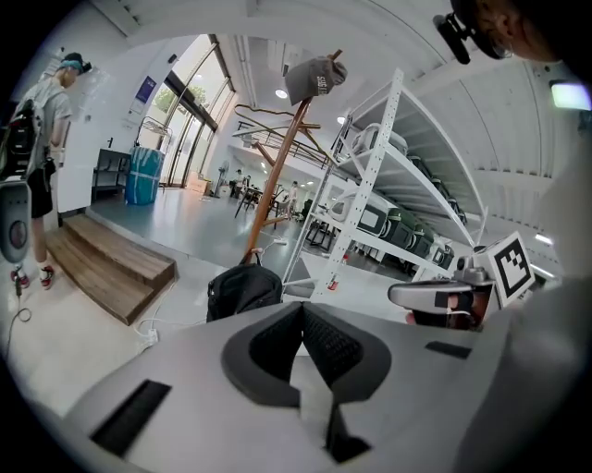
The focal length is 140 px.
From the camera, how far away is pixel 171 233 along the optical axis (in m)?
1.269

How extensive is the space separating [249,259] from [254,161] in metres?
5.629

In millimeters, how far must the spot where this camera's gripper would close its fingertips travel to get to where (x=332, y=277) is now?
547

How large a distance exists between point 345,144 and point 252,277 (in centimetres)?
98.1

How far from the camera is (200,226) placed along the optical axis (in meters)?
1.774

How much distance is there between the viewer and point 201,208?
2.639 meters

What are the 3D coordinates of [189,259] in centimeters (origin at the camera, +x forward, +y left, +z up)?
(107.9, 100.4, -23.6)

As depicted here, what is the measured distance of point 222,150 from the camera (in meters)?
4.529

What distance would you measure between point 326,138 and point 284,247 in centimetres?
406.8

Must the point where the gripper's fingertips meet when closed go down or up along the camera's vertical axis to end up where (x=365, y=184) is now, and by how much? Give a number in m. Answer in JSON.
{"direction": "up", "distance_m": 0.258}

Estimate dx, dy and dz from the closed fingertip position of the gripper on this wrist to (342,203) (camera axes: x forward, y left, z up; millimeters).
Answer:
(690, -258, 233)

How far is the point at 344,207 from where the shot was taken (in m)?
0.753

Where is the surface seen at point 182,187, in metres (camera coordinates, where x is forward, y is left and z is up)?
(3.826, 3.948, 1.568)

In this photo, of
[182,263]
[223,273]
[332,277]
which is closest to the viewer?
[223,273]

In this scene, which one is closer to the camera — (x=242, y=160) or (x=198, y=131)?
(x=198, y=131)

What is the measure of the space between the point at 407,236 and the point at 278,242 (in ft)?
6.158

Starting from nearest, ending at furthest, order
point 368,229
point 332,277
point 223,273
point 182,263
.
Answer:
point 223,273, point 332,277, point 368,229, point 182,263

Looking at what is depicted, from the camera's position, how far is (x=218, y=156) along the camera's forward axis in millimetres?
4515

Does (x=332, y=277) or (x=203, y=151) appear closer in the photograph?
(x=332, y=277)

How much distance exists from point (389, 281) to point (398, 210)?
2.652ft

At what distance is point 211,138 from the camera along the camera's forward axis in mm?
4291

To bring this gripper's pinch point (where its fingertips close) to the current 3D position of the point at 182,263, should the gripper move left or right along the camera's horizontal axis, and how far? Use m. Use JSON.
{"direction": "left", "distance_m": 1.090}

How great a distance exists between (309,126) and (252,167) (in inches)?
215.33

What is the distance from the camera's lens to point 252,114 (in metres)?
4.793

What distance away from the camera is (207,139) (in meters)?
4.077

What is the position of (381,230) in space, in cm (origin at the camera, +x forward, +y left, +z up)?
(80.0, -52.6, 2.0)

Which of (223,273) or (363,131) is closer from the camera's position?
(223,273)
